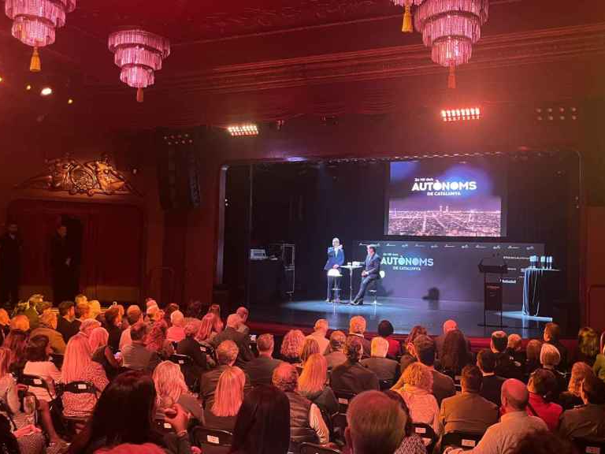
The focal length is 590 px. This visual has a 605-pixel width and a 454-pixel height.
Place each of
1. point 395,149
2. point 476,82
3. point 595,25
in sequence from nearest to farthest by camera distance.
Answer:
point 595,25 < point 476,82 < point 395,149

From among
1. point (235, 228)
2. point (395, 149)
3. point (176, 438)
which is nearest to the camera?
point (176, 438)

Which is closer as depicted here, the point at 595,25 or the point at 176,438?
the point at 176,438

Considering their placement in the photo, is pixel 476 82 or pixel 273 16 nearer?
pixel 273 16

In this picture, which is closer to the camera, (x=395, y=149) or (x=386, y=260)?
(x=395, y=149)

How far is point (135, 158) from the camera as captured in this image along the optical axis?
1120 centimetres

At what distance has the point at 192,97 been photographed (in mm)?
9578

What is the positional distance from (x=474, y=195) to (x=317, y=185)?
4.00 meters

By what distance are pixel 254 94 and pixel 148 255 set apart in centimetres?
397

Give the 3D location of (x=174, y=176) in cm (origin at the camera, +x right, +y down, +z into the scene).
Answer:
(-225, -88, 1059)

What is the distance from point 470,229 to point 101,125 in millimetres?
7833

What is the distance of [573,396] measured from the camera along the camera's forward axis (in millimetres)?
3790

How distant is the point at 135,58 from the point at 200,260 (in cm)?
533

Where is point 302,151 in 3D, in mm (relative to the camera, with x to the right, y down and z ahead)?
(11, -1311, 10333)

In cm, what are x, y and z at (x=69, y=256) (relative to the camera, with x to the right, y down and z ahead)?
(-413, 52, 1075)

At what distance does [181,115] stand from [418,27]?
227 inches

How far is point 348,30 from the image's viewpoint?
6.95 metres

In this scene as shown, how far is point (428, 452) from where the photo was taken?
3339 mm

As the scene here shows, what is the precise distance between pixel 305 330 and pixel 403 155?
127 inches

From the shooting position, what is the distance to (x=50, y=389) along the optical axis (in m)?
4.11

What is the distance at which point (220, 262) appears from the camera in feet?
36.1

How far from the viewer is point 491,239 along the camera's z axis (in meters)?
13.2

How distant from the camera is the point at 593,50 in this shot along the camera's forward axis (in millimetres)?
7074
